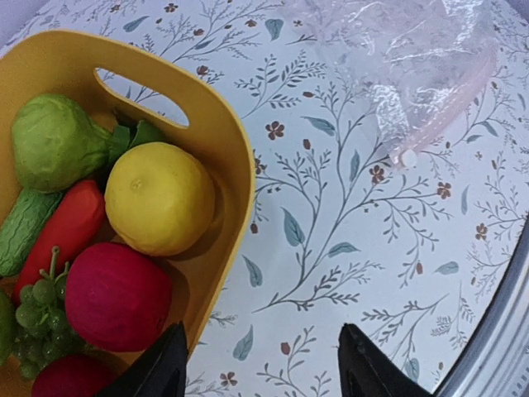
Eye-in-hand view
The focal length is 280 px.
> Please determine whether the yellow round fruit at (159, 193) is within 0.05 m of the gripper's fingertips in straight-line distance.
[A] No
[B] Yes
[A] No
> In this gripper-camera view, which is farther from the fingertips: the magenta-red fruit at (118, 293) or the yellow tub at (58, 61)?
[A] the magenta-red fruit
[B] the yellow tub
[B] the yellow tub
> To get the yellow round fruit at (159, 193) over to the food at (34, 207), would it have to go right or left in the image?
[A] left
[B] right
[A] left
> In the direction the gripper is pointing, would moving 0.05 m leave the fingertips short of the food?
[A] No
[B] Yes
[B] Yes
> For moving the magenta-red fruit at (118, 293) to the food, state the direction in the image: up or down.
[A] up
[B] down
[A] up
